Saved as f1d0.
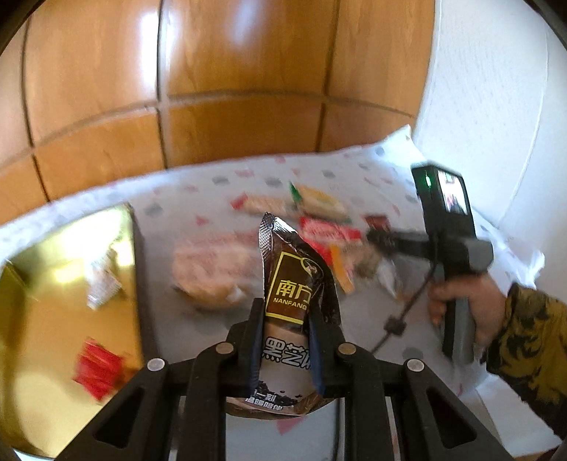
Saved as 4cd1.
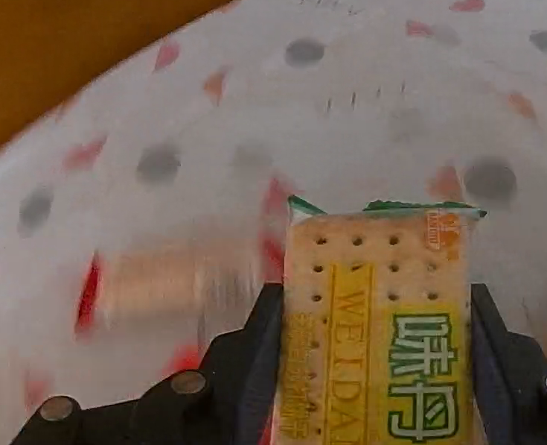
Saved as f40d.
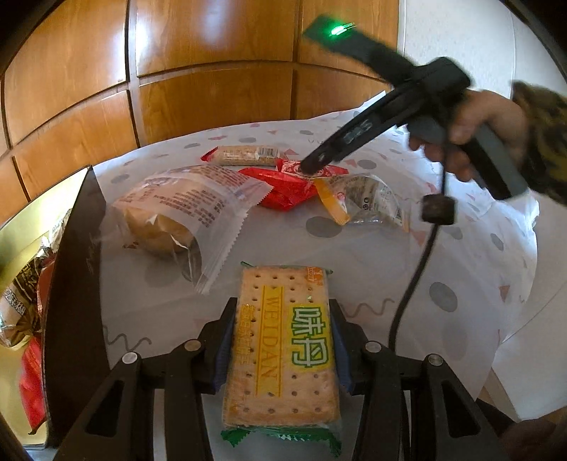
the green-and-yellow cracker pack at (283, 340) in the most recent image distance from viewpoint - 0.09 m
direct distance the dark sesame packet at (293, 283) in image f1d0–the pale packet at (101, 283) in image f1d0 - 0.22 m
